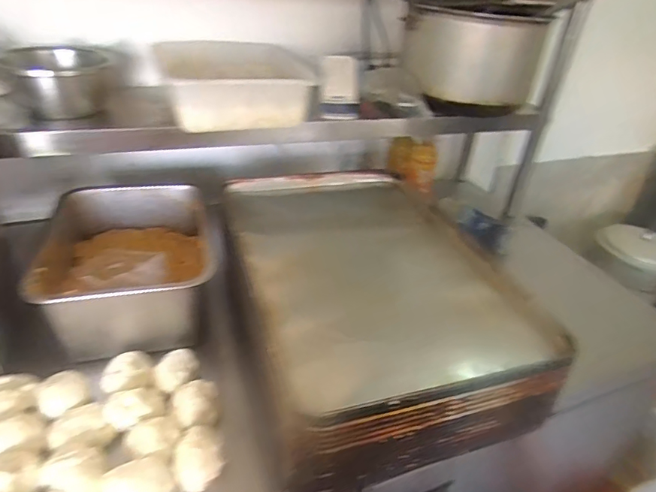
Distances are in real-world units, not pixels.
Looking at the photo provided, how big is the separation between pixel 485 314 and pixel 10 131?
2.690 ft

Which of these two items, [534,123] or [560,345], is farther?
[534,123]

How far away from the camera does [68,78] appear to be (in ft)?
2.64

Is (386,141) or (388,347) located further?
(386,141)

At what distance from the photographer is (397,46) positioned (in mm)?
1064

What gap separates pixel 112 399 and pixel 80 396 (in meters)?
0.08

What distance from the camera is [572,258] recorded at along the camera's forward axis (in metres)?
1.14

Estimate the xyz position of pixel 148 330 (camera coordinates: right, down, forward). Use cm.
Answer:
(-29.1, 13.8, 76.9)

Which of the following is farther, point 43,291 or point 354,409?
point 43,291

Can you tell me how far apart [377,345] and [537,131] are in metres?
0.76

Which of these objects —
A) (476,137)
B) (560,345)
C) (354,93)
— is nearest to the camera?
(560,345)

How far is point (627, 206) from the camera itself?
6.076 feet

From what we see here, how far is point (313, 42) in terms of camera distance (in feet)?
3.68

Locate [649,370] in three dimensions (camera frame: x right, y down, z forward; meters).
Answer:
(0.805, 0.312, 1.140)

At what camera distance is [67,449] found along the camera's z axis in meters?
0.60

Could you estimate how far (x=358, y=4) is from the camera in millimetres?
1090

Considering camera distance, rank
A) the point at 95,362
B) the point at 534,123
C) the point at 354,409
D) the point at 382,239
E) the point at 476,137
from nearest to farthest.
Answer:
1. the point at 354,409
2. the point at 95,362
3. the point at 382,239
4. the point at 534,123
5. the point at 476,137

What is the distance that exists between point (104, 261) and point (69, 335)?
129 mm

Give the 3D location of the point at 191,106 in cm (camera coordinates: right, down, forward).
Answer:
(-22.7, -23.3, 78.1)

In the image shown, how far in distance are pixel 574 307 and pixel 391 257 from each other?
675 millimetres

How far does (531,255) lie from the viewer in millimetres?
1227

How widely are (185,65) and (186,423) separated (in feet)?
2.31

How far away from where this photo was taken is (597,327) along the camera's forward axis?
1.18 meters
